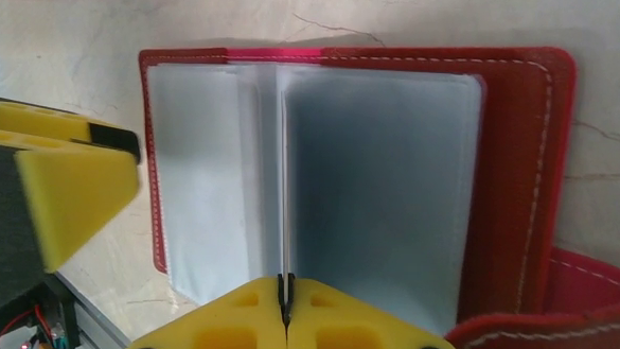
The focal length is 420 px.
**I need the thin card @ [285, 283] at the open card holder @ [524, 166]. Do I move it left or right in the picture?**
Right.

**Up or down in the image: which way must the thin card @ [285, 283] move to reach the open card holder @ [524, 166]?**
Up.

